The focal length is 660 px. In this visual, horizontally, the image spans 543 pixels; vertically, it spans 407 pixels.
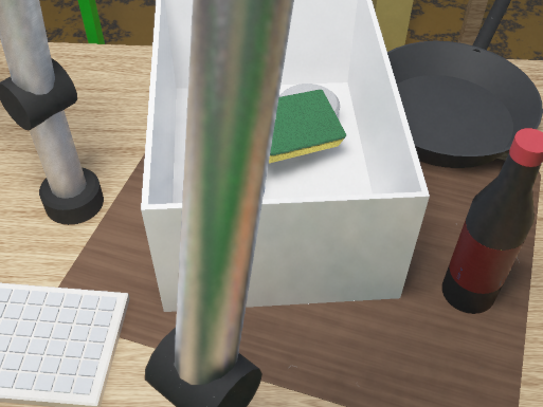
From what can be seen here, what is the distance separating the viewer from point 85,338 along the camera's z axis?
26.52 inches

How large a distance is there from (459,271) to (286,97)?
1.006ft

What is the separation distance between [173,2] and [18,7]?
0.307 metres

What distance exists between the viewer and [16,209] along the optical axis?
81.1cm

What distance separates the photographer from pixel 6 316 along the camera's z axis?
690mm

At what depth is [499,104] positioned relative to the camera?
94.1cm

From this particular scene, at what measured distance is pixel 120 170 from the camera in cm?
85.5

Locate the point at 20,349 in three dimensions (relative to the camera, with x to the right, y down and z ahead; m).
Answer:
(-0.252, 0.147, 0.665)

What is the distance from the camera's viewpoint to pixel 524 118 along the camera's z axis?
0.895m

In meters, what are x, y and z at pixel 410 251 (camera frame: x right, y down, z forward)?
(0.140, 0.048, 0.662)

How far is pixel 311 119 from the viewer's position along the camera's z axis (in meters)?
0.825

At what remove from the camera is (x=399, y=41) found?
251.3 cm

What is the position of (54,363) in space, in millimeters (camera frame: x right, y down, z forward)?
(-215, 159, 655)

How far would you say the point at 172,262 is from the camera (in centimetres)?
64.9
